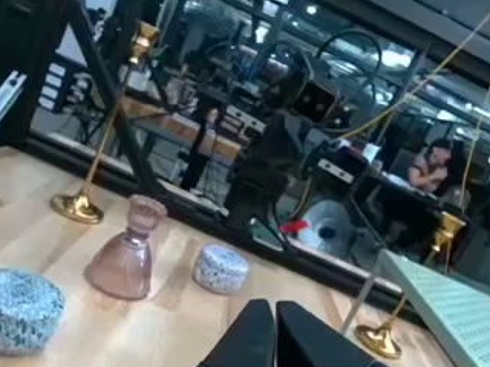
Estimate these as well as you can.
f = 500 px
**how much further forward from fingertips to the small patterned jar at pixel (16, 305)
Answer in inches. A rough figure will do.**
The small patterned jar at pixel (16, 305): 8 in.

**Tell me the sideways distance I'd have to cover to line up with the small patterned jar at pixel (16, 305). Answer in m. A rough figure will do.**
It's 0.16 m to the left.

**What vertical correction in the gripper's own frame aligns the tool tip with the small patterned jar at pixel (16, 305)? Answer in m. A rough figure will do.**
The gripper should go 0.10 m down.

